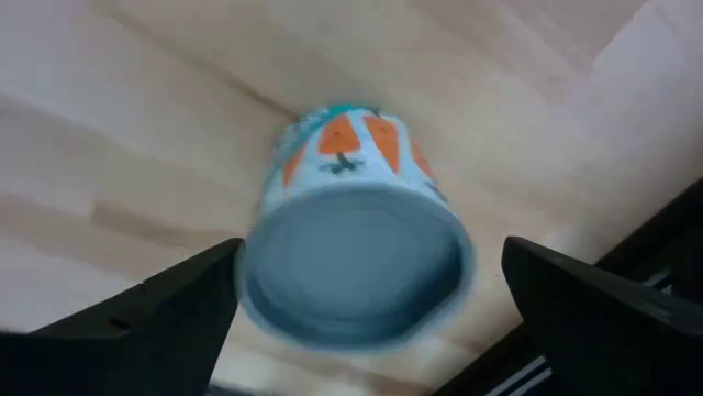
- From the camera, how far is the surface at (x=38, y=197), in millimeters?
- 158 mm, roughly.
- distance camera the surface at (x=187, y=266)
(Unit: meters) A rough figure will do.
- Close to 0.08 m.
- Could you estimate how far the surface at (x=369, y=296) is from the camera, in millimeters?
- 107 mm, roughly.
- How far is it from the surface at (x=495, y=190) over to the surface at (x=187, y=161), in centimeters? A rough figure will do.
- About 13 cm apart.
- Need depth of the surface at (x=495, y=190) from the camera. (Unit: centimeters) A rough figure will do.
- It's 15 cm away.
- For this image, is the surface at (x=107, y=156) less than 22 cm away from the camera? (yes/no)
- yes
